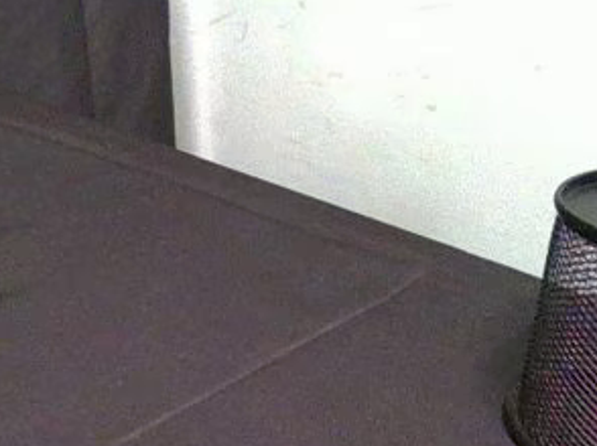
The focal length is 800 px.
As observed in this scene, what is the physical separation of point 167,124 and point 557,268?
30.34 inches

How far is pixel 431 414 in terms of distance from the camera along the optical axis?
0.342 m

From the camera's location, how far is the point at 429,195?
33.35 inches

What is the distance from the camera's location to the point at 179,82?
3.491 ft

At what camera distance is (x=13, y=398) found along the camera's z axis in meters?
0.339

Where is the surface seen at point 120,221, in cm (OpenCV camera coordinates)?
(-11.8, -0.1, 52.5)

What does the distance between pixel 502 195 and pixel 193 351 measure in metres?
0.477

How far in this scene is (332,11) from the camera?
0.878 meters

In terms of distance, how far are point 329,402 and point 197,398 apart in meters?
0.058

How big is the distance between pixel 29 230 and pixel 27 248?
0.027 metres

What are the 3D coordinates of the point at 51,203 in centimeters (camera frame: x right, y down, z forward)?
(-17.4, -1.4, 55.3)

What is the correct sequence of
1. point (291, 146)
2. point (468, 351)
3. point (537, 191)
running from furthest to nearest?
point (291, 146)
point (537, 191)
point (468, 351)

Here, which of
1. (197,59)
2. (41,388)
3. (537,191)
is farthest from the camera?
(197,59)

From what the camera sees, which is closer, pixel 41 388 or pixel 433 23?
pixel 41 388

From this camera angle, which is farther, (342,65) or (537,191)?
(342,65)

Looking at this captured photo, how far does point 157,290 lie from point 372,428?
0.519 feet

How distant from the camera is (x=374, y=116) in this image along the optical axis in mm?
873

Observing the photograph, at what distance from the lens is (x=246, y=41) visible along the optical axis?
985 millimetres

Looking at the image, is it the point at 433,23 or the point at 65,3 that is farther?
the point at 65,3

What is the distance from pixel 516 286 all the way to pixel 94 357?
0.753 ft

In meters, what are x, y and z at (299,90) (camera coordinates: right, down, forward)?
(-0.001, -0.150, 0.944)

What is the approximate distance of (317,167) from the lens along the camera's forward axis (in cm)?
95.5

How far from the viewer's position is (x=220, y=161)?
1086 millimetres
